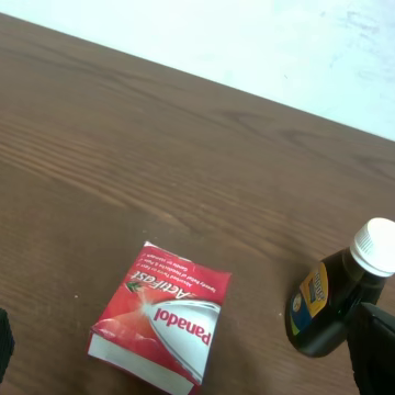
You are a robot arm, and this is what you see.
How far should I advance the hand so its fingertips are level with the red Panadol box seen at (160,318)? Measure in cm.
=> Around 9.6 cm.
Give the along-axis distance from the fingertip plane to the white cap seen at (385,247). Measure in cm.
=> Around 9.9 cm.
How far should the hand move laterally to line up with the red Panadol box seen at (160,318)? Measure in cm.
=> 0.7 cm left.
How far left/right must the TCP travel to sit in line with the white cap seen at (385,247)? Measure in cm.
=> 12.3 cm right.
